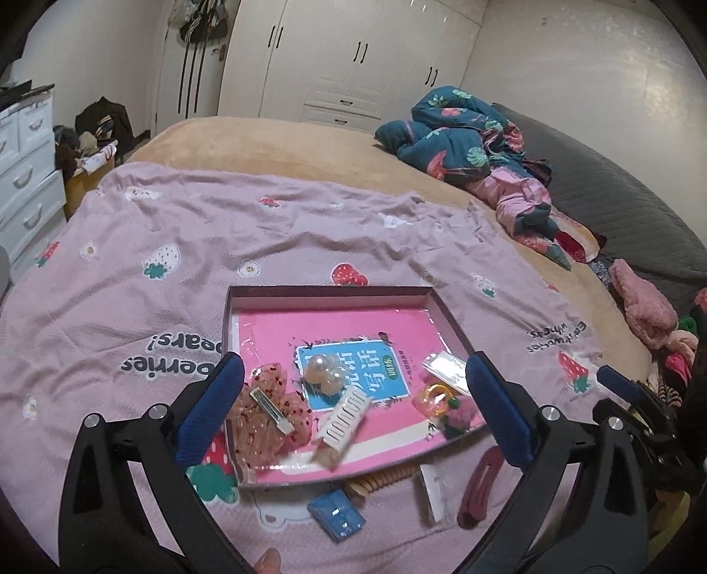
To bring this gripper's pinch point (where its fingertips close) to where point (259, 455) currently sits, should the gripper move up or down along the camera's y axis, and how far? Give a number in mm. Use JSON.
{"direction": "down", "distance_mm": 108}

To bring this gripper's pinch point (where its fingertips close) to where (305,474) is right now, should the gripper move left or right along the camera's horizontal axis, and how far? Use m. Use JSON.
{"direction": "left", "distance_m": 0.044}

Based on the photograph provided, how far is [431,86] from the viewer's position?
224.4 centimetres

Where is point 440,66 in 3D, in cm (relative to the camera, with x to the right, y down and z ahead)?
(91.9, -226.7, 208.4)

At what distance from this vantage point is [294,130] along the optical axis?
1.203 meters

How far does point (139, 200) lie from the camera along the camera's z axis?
415 millimetres

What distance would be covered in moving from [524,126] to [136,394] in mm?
2468

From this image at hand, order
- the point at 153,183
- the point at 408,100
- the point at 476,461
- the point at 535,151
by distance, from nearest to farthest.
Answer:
the point at 476,461 < the point at 153,183 < the point at 535,151 < the point at 408,100

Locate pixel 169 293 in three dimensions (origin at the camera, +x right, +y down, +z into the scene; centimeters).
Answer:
(-23.6, 1.6, 29.1)

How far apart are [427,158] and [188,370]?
1.251m

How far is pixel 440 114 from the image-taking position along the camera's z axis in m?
1.168

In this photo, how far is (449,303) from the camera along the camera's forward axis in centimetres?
44.4

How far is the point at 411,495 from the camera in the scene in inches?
8.10

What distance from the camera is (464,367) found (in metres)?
0.310

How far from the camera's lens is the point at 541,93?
1438mm

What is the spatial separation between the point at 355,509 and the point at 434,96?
1.646 meters

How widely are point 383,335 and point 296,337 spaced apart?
0.387ft

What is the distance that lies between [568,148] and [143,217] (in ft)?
7.152

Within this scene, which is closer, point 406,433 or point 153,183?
point 406,433

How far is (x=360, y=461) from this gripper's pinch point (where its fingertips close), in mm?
173

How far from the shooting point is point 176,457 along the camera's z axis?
2.04 inches

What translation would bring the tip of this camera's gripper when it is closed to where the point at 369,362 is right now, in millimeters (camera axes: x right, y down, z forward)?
(20, 65, 194)

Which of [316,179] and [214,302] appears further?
[316,179]

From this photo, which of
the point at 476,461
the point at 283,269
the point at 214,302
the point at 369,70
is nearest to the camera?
the point at 476,461

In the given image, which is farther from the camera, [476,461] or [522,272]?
[522,272]

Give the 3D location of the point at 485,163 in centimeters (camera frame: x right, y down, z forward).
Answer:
(58.7, -52.3, 102.4)

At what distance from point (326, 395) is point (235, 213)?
0.374 metres
